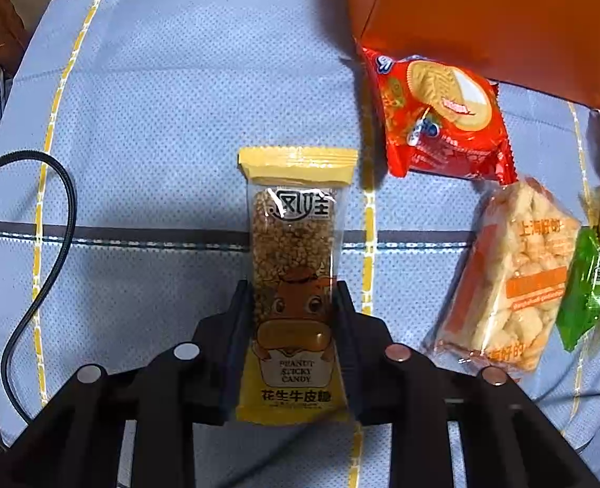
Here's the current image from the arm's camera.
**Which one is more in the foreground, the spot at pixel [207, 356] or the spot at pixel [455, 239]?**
spot at pixel [207, 356]

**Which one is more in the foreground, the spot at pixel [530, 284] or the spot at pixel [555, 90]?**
spot at pixel [530, 284]

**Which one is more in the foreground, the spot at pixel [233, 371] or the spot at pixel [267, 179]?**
spot at pixel [233, 371]

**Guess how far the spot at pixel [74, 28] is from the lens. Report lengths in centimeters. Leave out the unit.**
12.4

